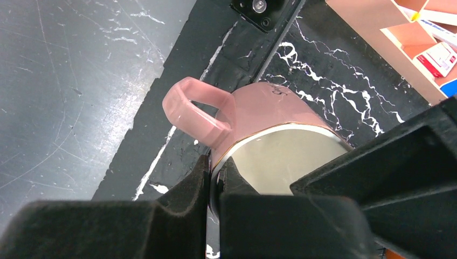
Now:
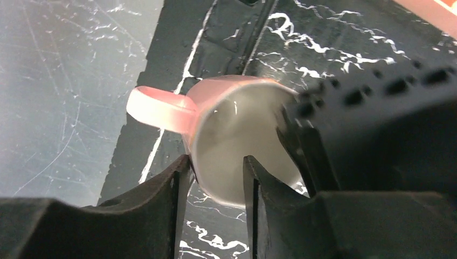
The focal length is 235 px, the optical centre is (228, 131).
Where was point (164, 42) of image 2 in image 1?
[183, 53]
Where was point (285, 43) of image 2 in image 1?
[290, 68]
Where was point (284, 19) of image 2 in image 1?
[291, 48]
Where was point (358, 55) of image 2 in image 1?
[343, 86]
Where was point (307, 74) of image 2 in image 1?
[304, 97]
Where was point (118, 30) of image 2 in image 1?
[138, 35]
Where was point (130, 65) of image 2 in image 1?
[145, 70]
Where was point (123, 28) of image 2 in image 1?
[144, 33]
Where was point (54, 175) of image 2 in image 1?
[36, 180]
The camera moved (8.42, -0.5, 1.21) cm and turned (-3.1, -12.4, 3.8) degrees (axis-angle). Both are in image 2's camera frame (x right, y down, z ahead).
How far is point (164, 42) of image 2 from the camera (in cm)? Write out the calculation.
Match in image 1: (183, 53)
Lens distortion: small
With the camera's turn undone = (183, 53) rotated by (3.1, 12.4, -3.8) degrees = (229, 42)
Disparity in x = 229 − 164 = 65 px
Pixels from centre = 229 − 228 = 1 px
Depth = (focal length × move right − pixels from centre × move ahead) / disparity = (235 × 8.42 − 1 × 1.21) / 65 = (1978.7 − 1.21) / 65 = 1977.49 / 65 = 30.4 cm
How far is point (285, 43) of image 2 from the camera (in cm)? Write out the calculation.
Match in image 1: (290, 68)
Lens distortion: small
With the camera's turn undone = (290, 68) rotated by (3.1, 12.4, -3.8) degrees = (345, 42)
Disparity in x = 345 − 285 = 60 px
Pixels from centre = 345 − 228 = 117 px
Depth = (focal length × move right − pixels from centre × move ahead) / disparity = (235 × 8.42 − 117 × 1.21) / 60 = (1978.7 − 141.57) / 60 = 1837.13 / 60 = 30.6 cm
